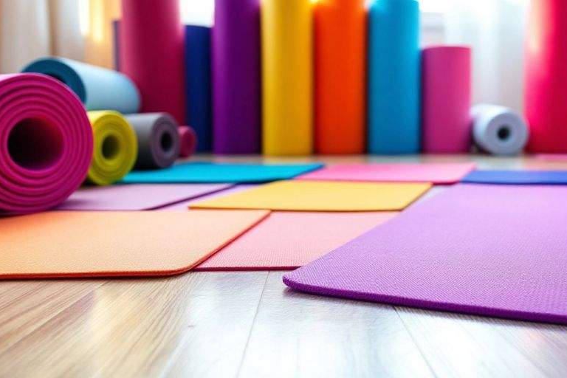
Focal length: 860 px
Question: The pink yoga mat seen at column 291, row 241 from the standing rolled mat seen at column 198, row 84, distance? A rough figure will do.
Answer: 2.5 m

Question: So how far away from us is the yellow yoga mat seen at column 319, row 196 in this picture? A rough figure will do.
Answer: 2.3 m

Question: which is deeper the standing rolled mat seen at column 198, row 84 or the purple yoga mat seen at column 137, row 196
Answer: The standing rolled mat

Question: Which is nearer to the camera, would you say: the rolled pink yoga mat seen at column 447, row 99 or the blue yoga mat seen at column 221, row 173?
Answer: The blue yoga mat

